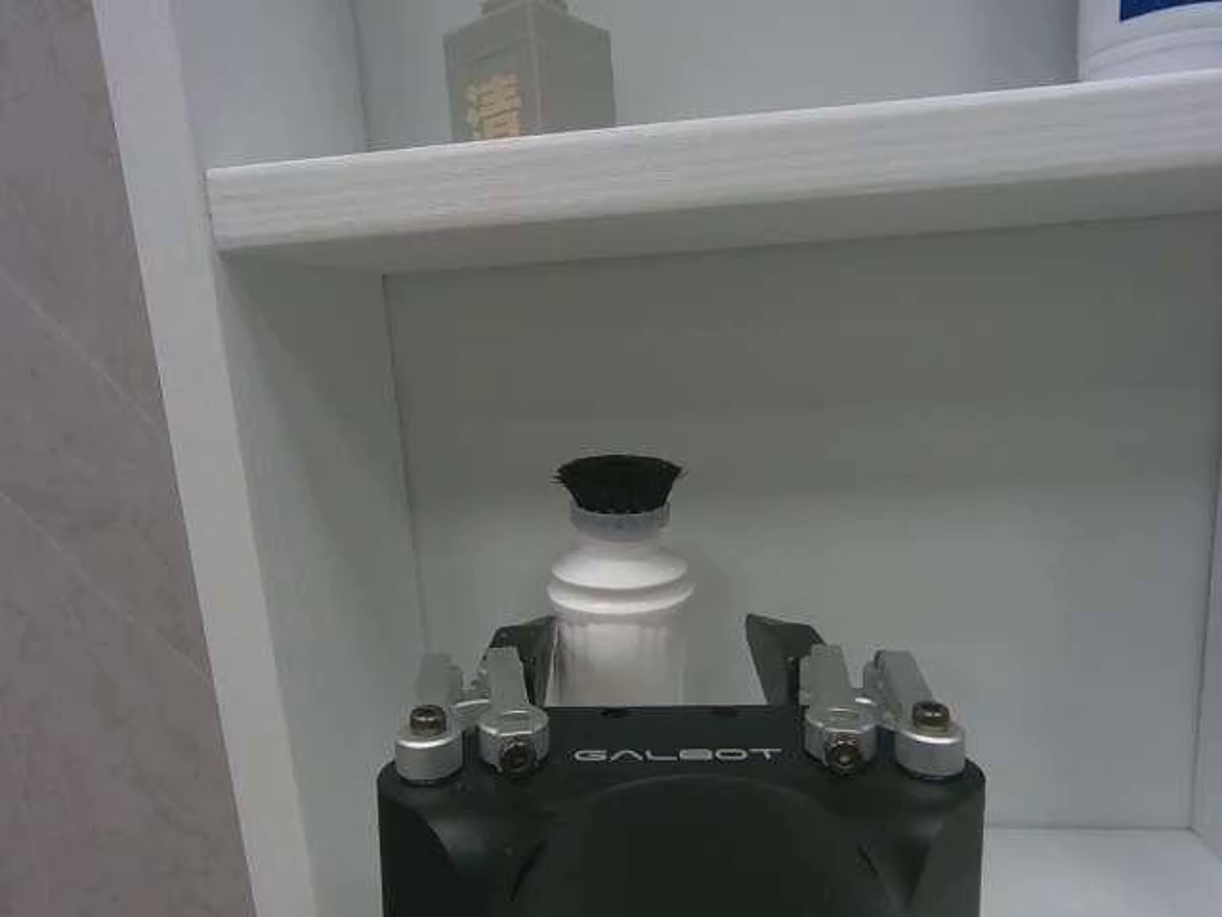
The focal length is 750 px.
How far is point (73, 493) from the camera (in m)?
0.277
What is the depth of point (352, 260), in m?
0.199
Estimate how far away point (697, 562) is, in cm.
25.1
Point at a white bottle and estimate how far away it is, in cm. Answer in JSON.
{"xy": [617, 591], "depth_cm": 18.9}
